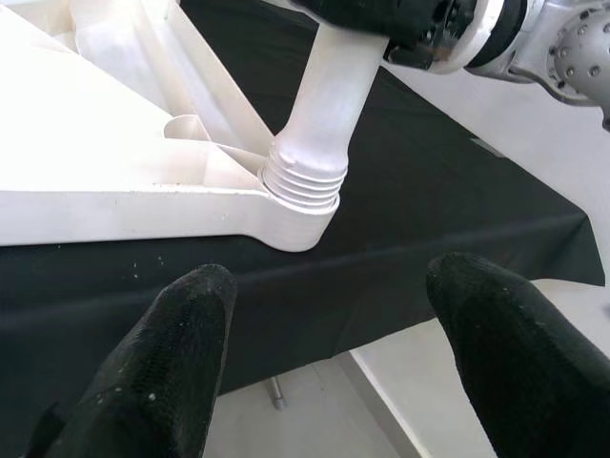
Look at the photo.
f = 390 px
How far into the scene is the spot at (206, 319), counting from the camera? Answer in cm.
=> 7.7 cm
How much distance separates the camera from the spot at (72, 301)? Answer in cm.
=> 18.8 cm
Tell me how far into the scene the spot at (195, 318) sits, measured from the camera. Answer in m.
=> 0.074 m
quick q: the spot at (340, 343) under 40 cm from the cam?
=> yes
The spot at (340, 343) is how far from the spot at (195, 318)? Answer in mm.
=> 272 mm
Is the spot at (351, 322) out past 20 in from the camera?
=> no
